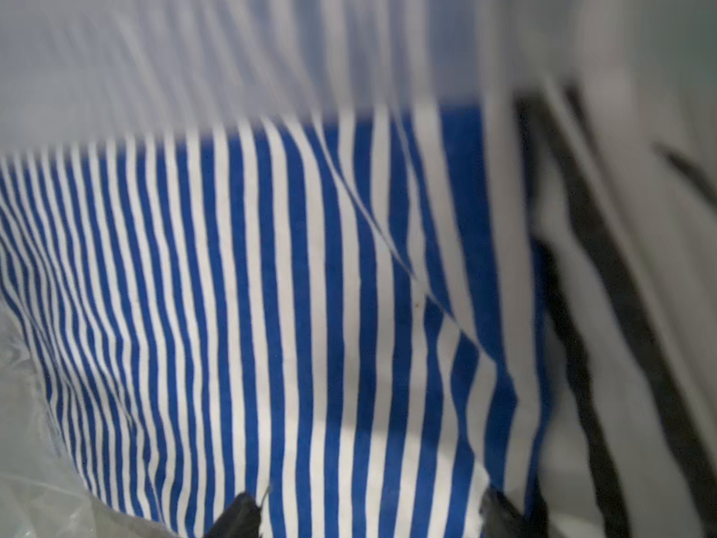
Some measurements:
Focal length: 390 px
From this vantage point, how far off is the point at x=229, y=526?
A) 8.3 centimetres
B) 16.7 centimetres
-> A
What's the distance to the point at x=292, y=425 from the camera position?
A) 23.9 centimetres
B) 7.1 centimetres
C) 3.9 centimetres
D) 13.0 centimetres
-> D
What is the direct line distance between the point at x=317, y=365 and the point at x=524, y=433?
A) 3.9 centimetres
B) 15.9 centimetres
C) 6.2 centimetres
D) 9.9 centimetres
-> C
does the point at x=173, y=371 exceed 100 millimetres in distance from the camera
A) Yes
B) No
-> A
